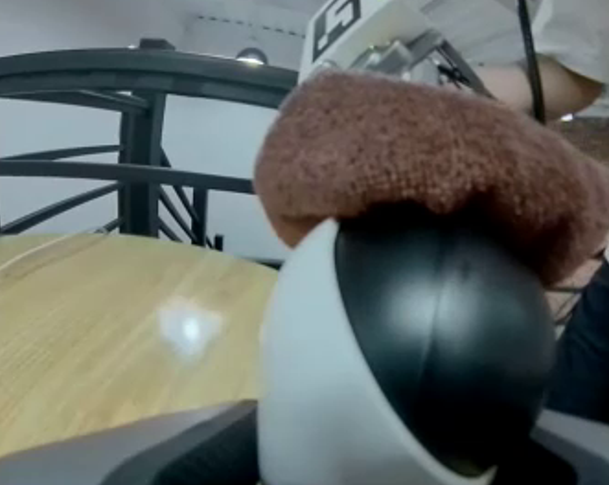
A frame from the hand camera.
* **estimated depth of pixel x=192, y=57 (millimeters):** 415
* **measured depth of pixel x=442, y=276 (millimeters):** 55
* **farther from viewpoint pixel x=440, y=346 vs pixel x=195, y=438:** pixel x=195, y=438
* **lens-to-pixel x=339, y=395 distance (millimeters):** 57
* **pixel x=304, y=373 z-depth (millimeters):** 64
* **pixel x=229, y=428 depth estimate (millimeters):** 84
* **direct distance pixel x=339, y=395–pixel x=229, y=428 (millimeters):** 52
